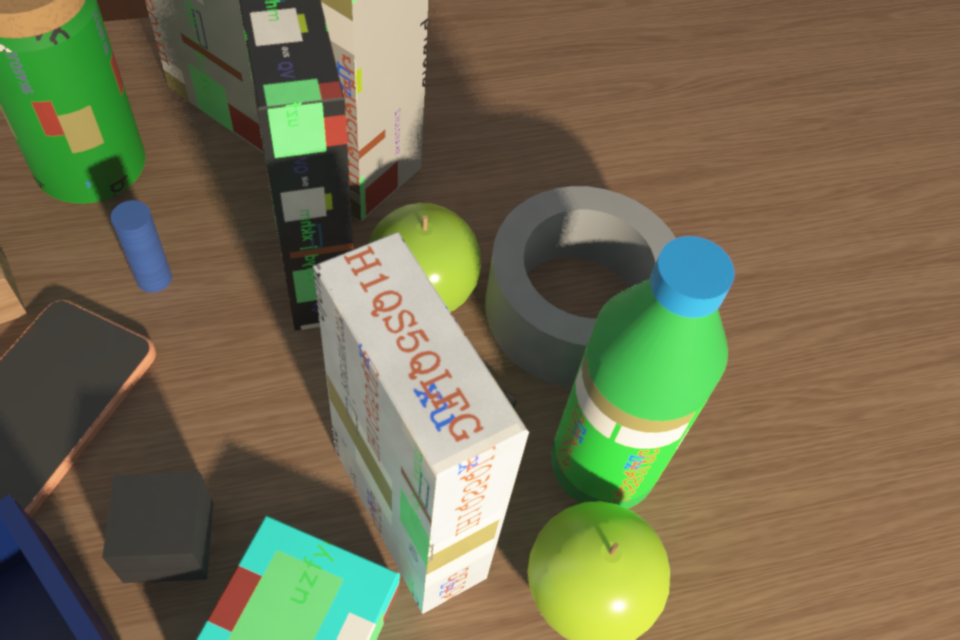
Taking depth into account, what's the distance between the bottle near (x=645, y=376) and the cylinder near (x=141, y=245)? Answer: roughly 29.2cm
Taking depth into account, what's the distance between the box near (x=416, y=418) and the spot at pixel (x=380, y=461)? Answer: roughly 7.8cm
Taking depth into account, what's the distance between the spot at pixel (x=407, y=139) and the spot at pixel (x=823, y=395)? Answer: roughly 29.4cm
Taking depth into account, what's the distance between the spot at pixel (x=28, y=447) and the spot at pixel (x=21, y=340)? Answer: roughly 6.7cm
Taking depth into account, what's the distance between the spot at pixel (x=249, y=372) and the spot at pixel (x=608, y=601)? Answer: roughly 23.9cm
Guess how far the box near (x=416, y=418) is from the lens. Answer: Maybe 33.1cm.
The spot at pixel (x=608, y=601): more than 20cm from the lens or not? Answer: Yep.
